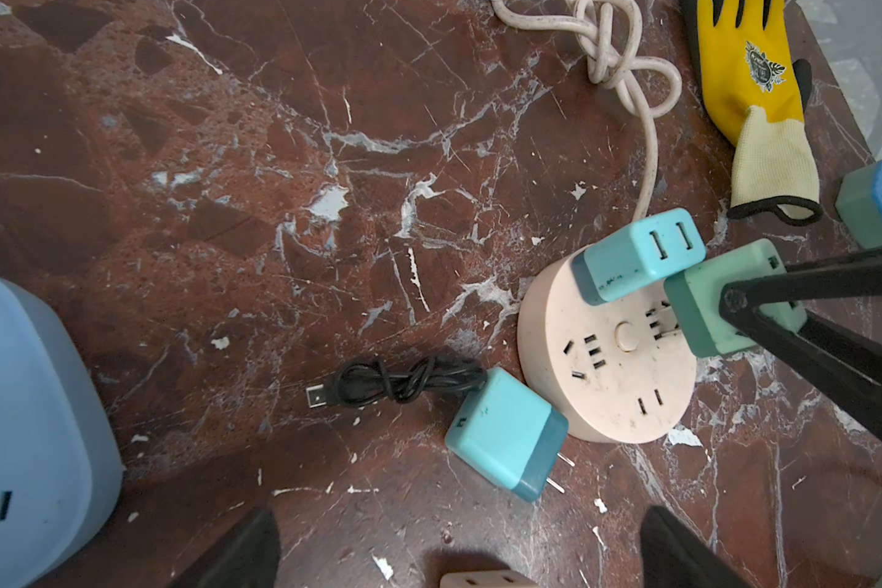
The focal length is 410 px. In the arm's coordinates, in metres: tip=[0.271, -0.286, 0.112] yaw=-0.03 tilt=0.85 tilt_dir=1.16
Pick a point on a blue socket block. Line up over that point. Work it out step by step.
Blue socket block: pixel (509, 431)
Going straight down, the gripper lands at: (370, 484)
Gap right in the picture: about 0.054 m
Gap up in the picture: about 0.021 m
Picture right, in the arm's axes = (cos(yaw), sin(yaw)) = (cos(-0.03), sin(-0.03)) = (1.000, -0.030)
Picture up, in the arm's axes = (-sin(yaw), cos(yaw)) = (0.030, 1.000)
Move = gap right * picture right + gap up * picture up = 0.054 * (1.000, -0.030) + 0.021 * (0.030, 1.000) = (0.055, 0.019) m
New position = tip + move = (0.271, -0.286) + (0.055, 0.019) = (0.326, -0.267) m
Length of the move = sqrt(0.055^2 + 0.019^2) = 0.058 m
Lined up before moving (within 0.02 m)? 0.058 >= 0.02, so no
